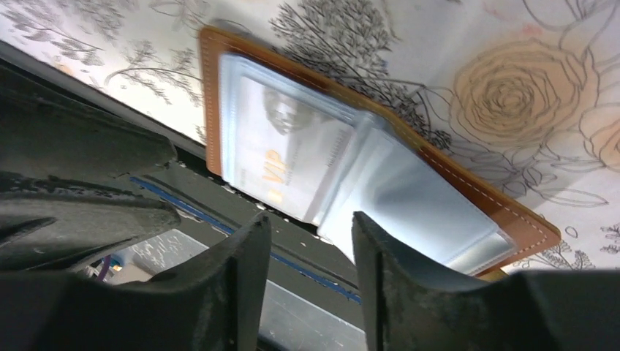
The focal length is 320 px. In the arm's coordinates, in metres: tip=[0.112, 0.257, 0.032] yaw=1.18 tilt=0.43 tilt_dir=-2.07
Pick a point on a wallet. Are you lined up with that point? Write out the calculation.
Wallet: at (468, 198)
Where the gripper would land: (327, 188)
Error right in the image ≈ 0.061 m
Error up in the image ≈ 0.023 m (measured parallel to the ground, though from here the point appears below the landing spot)
Image right, in the arm's axes = (cos(yaw), sin(yaw)) = (cos(1.18), sin(1.18)) = (0.381, 0.925)
Image up, in the arm's axes = (-sin(yaw), cos(yaw)) = (-0.925, 0.381)
Move = error right * image right + error up * image up = 0.061 * (0.381, 0.925) + 0.023 * (-0.925, 0.381) = (0.002, 0.065) m
Target = tip + move = (0.112, 0.257) + (0.002, 0.065) = (0.114, 0.322) m
Length of the move = sqrt(0.002^2 + 0.065^2) = 0.065 m
Lined up (within 0.02 m)? 0.065 >= 0.02, so no
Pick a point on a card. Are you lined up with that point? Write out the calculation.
Card: at (284, 146)
Where the gripper would land: (327, 188)
Error right in the image ≈ -0.023 m
Error up in the image ≈ 0.021 m
Image right, in the arm's axes = (cos(yaw), sin(yaw)) = (cos(1.18), sin(1.18)) = (0.381, 0.925)
Image up, in the arm's axes = (-sin(yaw), cos(yaw)) = (-0.925, 0.381)
Move = error right * image right + error up * image up = -0.023 * (0.381, 0.925) + 0.021 * (-0.925, 0.381) = (-0.028, -0.013) m
Target = tip + move = (0.112, 0.257) + (-0.028, -0.013) = (0.084, 0.244) m
Length of the move = sqrt((-0.028)^2 + (-0.013)^2) = 0.031 m
Lined up (within 0.02 m)? 0.031 >= 0.02, so no
